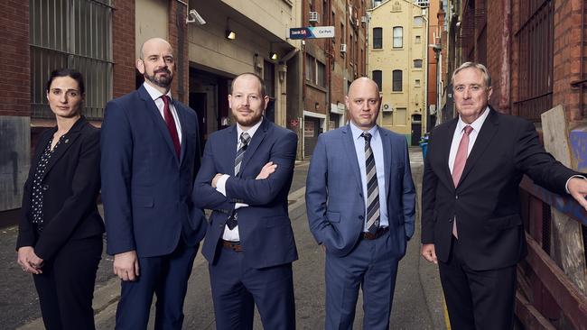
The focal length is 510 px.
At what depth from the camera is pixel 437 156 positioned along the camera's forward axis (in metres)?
3.14

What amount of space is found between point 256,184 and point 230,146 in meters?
0.36

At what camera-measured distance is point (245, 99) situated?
296 cm

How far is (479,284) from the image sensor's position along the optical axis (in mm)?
2924

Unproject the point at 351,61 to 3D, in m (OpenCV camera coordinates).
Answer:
(4.25, -7.54, 37.03)

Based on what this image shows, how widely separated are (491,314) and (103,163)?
236 centimetres

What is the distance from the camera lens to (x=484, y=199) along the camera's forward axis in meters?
2.87

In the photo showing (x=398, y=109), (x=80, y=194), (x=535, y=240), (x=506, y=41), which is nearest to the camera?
(x=80, y=194)

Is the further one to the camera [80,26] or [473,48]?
[473,48]

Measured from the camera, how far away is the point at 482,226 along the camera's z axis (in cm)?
287

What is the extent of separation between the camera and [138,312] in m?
2.92

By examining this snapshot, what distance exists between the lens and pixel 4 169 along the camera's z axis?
24.5 ft

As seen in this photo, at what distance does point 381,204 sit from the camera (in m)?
3.22

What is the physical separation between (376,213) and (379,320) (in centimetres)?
67

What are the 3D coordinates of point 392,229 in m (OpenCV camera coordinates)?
(0.63, 0.41, 3.22)

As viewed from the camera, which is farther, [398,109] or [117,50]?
[398,109]

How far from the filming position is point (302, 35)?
18.7m

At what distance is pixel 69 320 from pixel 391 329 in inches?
98.6

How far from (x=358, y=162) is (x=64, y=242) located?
1803 millimetres

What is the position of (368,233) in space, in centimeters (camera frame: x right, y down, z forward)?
(46, 42, 316)

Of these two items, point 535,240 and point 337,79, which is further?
point 337,79

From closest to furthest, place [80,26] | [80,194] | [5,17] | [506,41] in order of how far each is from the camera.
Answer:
[80,194] < [506,41] < [5,17] < [80,26]

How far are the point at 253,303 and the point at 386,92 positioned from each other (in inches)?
1807
